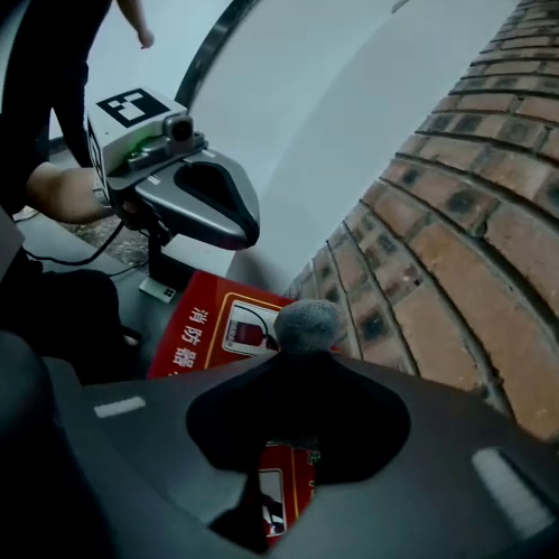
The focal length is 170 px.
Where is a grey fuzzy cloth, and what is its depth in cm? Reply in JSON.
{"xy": [307, 324], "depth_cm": 10.0}
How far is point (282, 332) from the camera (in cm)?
10.3
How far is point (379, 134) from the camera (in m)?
0.265
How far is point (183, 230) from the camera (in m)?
0.111
